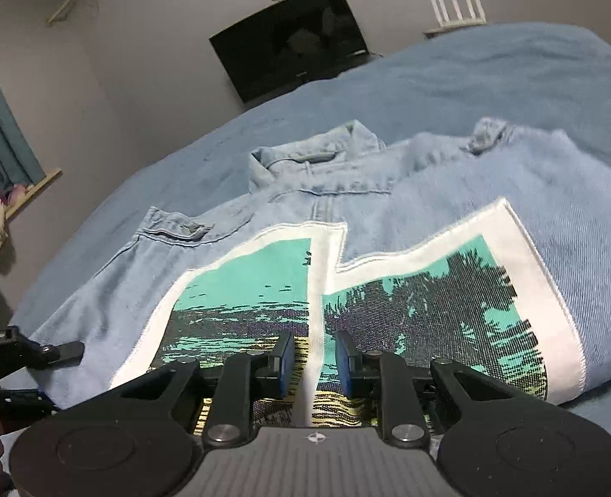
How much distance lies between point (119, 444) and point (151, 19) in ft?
7.605

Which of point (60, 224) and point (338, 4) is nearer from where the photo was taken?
point (338, 4)

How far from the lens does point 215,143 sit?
74.7 centimetres

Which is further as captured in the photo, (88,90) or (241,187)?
(88,90)

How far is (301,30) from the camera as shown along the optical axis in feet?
4.416

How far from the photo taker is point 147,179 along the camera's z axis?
2.770 feet

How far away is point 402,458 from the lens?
1.79 inches

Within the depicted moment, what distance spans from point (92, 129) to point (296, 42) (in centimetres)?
154.0

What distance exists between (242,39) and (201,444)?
6.034 ft

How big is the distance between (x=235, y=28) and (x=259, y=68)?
0.949 feet

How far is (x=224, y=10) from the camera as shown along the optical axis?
4.597 feet

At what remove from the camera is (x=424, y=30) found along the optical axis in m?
1.295

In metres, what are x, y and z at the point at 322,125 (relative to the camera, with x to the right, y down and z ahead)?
(0.028, -0.208, 0.493)

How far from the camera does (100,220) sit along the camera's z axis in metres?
0.779

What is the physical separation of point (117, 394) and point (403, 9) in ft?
6.192

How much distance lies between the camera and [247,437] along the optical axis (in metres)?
0.054

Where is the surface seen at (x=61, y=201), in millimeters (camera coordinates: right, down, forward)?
(-1611, -333, 1546)

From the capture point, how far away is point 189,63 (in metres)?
1.627

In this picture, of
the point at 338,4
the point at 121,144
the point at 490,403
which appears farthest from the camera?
the point at 121,144

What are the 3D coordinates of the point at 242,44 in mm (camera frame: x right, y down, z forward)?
(-351, -1138, 1420)

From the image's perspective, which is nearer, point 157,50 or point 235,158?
point 235,158

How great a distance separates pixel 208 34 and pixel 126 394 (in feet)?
6.762

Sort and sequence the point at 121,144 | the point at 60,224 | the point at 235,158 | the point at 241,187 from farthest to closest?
the point at 121,144 > the point at 60,224 > the point at 235,158 > the point at 241,187
